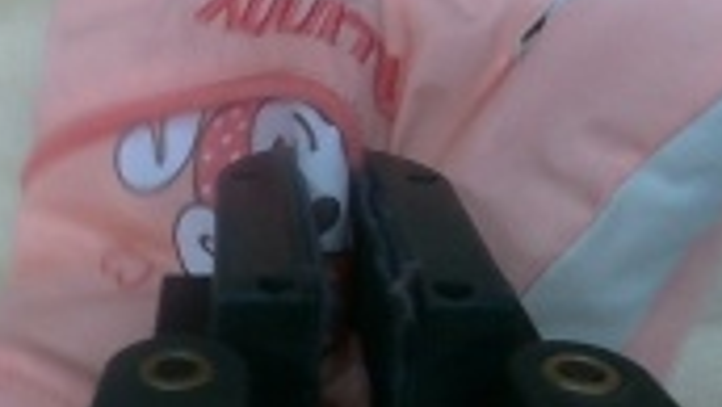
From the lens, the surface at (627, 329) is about 0.125 metres away.
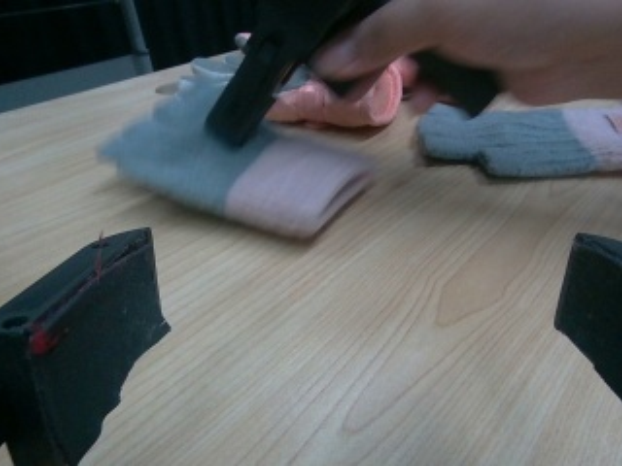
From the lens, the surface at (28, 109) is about 0.434 metres away.
